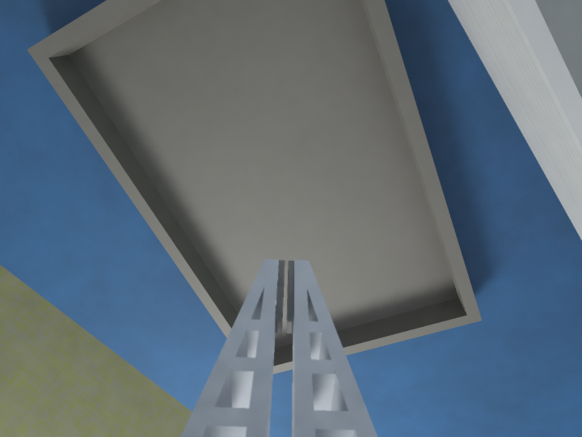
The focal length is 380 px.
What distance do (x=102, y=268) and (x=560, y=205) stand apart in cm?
30.1

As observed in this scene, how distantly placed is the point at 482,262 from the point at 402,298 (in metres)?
0.056

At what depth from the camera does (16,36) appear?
0.204m

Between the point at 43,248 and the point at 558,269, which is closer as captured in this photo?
the point at 558,269

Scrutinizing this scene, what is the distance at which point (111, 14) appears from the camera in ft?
0.579

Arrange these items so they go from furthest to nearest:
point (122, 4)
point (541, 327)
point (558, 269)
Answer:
1. point (541, 327)
2. point (558, 269)
3. point (122, 4)

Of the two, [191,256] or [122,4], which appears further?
[191,256]

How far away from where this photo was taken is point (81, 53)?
202 millimetres

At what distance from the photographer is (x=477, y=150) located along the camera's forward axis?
212 millimetres

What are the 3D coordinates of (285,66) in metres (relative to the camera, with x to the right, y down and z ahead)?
(-0.003, -0.078, 0.197)

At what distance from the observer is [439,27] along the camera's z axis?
186mm

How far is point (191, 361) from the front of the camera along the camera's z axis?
1.018 feet

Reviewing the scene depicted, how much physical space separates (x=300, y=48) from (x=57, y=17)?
0.127m

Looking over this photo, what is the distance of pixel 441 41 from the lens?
7.43 inches

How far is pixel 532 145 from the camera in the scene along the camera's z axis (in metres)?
0.202

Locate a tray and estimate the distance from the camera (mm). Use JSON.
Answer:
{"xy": [272, 154], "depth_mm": 220}

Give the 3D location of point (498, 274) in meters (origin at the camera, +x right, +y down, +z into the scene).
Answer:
(0.136, 0.037, 0.249)

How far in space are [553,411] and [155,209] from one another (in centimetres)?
34.0
